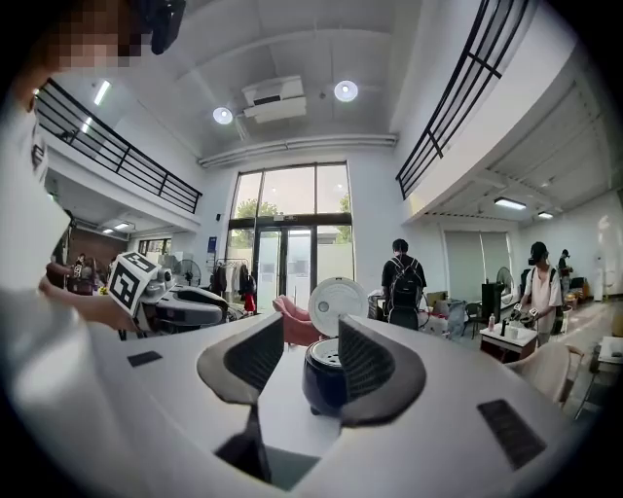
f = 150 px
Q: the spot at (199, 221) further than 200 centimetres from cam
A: yes
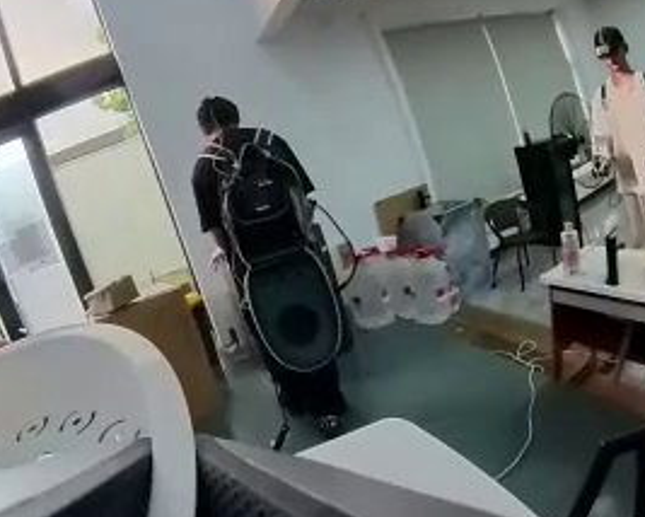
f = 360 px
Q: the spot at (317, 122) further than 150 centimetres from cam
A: yes
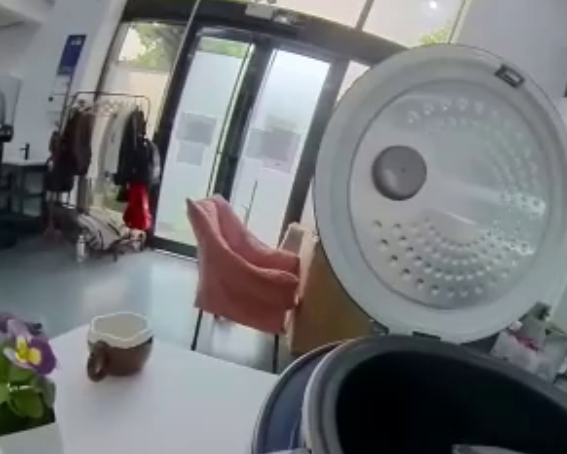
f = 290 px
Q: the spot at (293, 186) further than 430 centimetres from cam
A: no
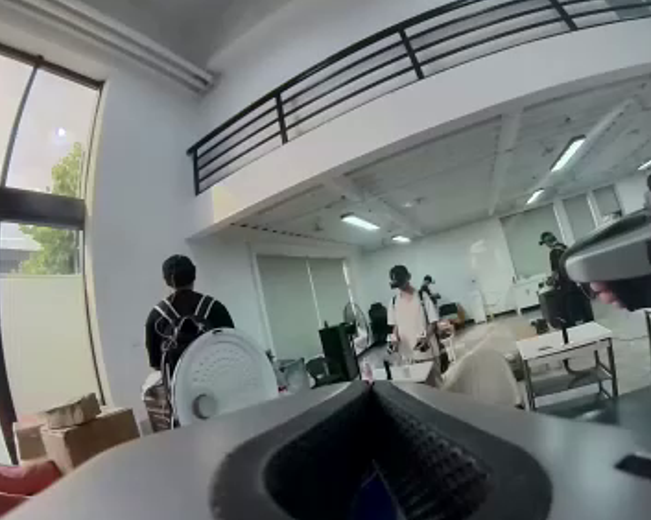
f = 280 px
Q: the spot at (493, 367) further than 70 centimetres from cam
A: yes
